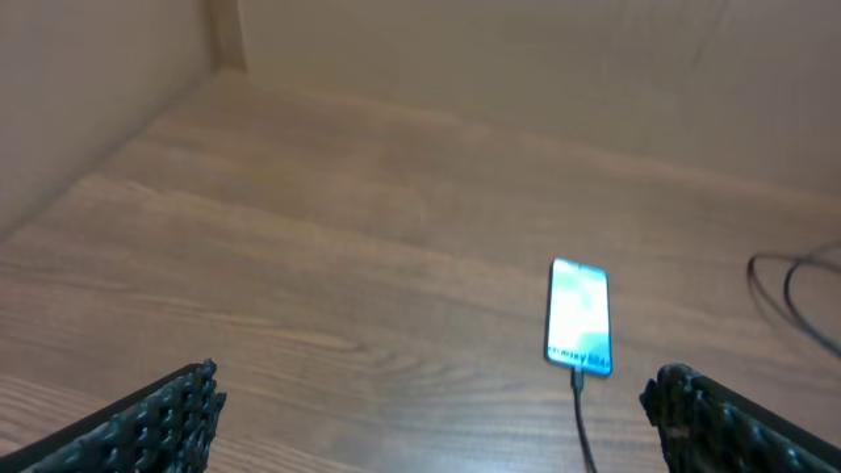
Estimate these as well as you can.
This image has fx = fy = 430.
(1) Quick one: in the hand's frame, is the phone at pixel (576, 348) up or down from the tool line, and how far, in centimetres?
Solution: Move 26.0 cm down.
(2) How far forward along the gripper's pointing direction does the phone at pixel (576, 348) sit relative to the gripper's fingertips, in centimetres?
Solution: 31.5 cm ahead.
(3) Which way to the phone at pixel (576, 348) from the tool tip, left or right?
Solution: My answer: right.
